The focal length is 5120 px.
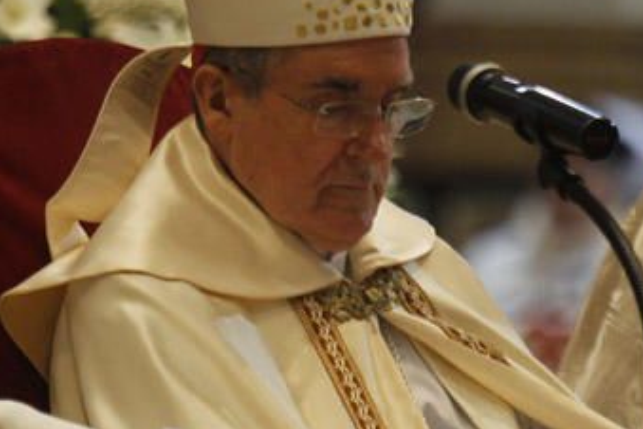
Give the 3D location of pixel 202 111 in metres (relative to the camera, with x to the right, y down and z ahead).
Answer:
(-0.17, -0.15, 7.38)

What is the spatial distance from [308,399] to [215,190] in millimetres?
337

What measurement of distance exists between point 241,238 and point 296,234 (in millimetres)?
154

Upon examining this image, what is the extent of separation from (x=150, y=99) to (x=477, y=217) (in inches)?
387

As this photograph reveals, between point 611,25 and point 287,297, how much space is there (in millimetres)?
9940

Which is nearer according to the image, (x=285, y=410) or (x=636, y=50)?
(x=285, y=410)

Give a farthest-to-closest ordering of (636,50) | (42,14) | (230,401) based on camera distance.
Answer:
(636,50)
(42,14)
(230,401)

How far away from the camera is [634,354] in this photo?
8.36 m

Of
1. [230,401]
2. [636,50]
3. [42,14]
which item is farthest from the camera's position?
[636,50]

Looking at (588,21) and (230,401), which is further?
(588,21)

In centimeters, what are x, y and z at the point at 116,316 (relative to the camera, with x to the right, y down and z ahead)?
(-28, 14, 694)

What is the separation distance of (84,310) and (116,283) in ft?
0.19

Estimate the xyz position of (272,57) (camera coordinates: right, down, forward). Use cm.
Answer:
(-7, -22, 723)

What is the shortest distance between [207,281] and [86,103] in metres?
0.73

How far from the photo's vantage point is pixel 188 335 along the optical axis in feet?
22.8

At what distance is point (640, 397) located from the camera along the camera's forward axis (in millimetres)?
8314

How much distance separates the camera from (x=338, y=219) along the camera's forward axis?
719 cm

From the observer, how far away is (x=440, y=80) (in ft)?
57.3

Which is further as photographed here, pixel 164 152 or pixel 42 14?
pixel 42 14

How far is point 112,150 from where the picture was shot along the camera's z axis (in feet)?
24.6

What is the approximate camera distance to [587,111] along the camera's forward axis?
6078 mm

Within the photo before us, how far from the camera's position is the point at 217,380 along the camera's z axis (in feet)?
22.7

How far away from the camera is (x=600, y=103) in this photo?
16.6 m
